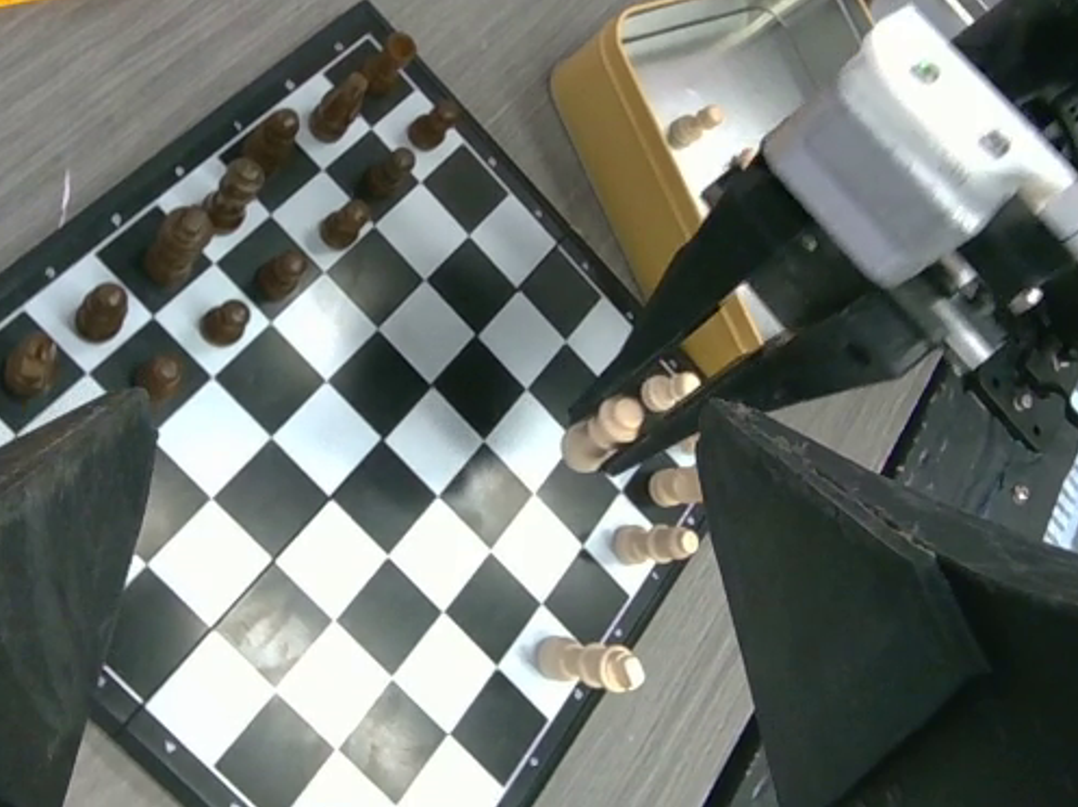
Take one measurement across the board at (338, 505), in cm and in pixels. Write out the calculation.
Actual size ≈ 28.3 cm
Edges: (79, 214), (561, 755)
Size in the image = √((561 - 79)² + (755 - 214)²) = 725 px
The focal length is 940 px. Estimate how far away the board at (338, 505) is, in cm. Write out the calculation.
Depth = focal length · actual size / size in the image = 940 · 28.3 / 725 = 36.7 cm
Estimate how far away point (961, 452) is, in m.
0.536
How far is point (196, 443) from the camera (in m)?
0.345
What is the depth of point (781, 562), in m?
0.112
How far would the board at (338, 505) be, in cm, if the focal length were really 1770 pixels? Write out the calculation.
Depth = focal length · actual size / size in the image = 1770 · 28.3 / 725 = 69.1 cm
